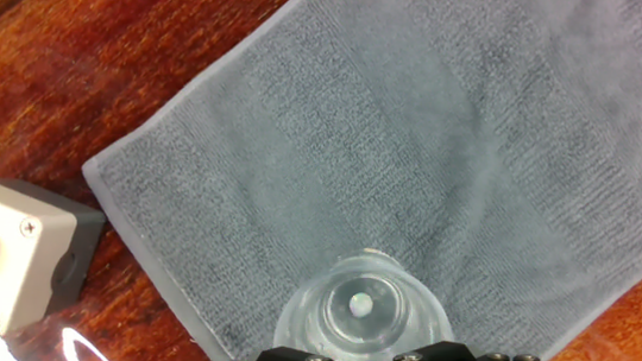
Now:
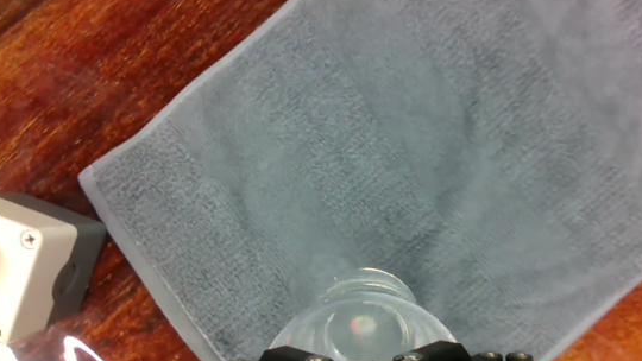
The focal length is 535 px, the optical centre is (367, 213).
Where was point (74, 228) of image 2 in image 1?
[73, 217]
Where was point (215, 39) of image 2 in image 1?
[217, 29]
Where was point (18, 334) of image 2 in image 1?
[16, 324]
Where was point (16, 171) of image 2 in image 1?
[13, 157]
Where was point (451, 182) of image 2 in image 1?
[455, 179]
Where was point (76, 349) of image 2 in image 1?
[75, 341]
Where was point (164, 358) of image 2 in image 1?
[162, 350]
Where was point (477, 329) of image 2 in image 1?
[475, 326]
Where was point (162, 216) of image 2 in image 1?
[163, 207]
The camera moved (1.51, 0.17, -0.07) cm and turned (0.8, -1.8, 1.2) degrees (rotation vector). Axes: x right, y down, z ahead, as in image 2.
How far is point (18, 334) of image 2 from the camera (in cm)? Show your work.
Match in image 1: (16, 324)
Lens distortion: small
Without the rotation = (16, 324) rotated by (-0.8, 1.8, -1.2) degrees = (41, 337)
Parallax in x = 41 - 18 = 23 px
Pixels from centre = 41 - 367 = -326 px
Depth = (focal length · move right - pixels from centre · move ahead) / parallax = (535 · 1.51 - (-326) · (-0.07)) / 23 = (807.85 - 22.82) / 23 = 785.03 / 23 = 34.1 cm
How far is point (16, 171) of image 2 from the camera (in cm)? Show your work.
Match in image 1: (13, 157)
Lens distortion: small
Without the rotation = (13, 157) rotated by (-0.8, 1.8, -1.2) degrees = (36, 173)
Parallax in x = 36 - 16 = 20 px
Pixels from centre = 36 - 367 = -331 px
Depth = (focal length · move right - pixels from centre · move ahead) / parallax = (535 · 1.51 - (-331) · (-0.07)) / 20 = (807.85 - 23.17) / 20 = 784.68 / 20 = 39.2 cm
